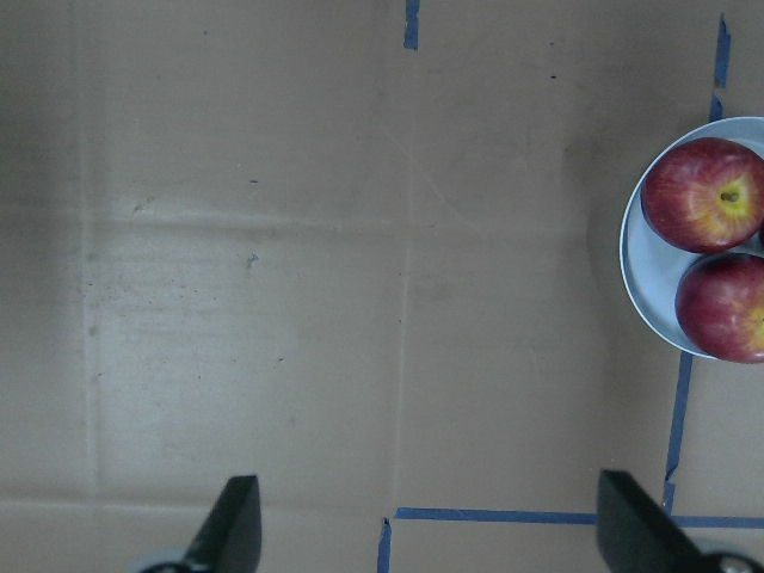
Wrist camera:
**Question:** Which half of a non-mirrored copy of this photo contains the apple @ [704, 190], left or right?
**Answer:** right

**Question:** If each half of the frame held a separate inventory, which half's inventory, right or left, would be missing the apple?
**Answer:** left

